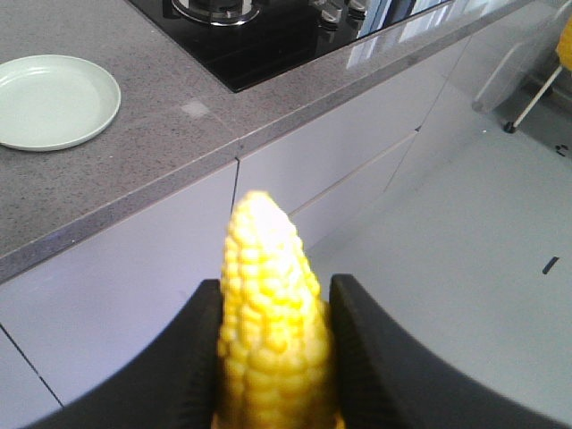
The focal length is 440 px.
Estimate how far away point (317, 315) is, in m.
0.10
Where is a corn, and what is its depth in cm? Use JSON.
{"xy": [277, 362], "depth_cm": 8.5}
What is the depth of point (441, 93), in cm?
129.4
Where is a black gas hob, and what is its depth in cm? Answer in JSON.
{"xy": [247, 42], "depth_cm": 84.0}
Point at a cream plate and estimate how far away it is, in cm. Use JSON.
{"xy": [60, 100], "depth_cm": 65.8}
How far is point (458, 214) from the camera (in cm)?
182.5
